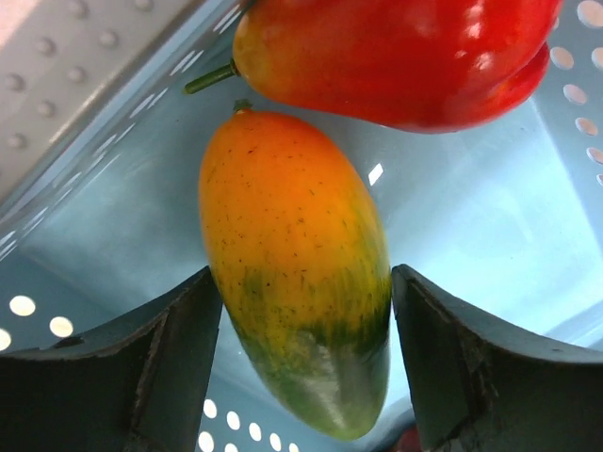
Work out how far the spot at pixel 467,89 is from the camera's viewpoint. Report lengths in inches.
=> 3.3
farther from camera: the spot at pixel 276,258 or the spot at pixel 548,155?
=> spot at pixel 548,155
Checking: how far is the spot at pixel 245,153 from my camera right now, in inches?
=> 4.1
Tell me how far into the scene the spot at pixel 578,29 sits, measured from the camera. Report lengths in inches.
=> 4.3
